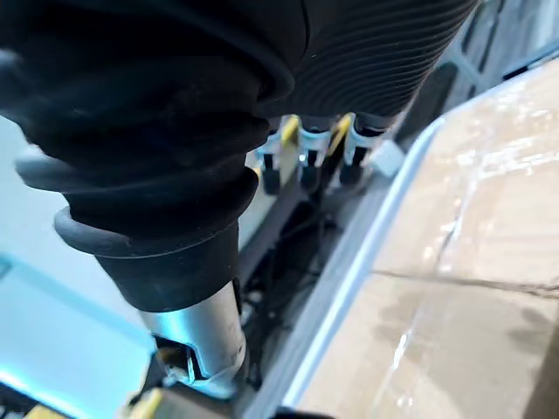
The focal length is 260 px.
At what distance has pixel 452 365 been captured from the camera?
0.650ft

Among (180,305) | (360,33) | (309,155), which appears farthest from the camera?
(309,155)

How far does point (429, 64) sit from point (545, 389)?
203mm

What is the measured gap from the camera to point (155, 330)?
4.14 inches

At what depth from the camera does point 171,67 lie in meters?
0.042

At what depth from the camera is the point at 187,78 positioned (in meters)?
0.044

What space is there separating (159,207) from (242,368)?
4.76 inches

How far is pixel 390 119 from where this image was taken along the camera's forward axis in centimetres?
11.1

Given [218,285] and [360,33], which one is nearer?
[360,33]

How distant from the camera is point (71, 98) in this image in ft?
0.137

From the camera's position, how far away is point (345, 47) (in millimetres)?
66

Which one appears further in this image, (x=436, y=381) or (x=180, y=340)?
(x=436, y=381)

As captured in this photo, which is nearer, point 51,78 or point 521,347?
point 51,78

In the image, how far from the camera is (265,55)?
0.162ft

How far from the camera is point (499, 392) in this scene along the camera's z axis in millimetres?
167

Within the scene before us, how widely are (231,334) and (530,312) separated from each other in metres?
0.207

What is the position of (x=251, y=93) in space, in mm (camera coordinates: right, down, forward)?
(-4, -26, 55)

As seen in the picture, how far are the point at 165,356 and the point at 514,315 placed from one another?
0.231 meters

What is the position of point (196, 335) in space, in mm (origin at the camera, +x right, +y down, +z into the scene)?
(-31, 47, 108)

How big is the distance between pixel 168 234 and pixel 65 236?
0.079ft

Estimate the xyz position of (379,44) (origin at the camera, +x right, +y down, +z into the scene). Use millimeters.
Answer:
(27, -45, 67)

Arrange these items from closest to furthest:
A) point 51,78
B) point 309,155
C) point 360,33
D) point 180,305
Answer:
1. point 51,78
2. point 360,33
3. point 180,305
4. point 309,155

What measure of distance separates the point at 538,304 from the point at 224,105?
245 mm
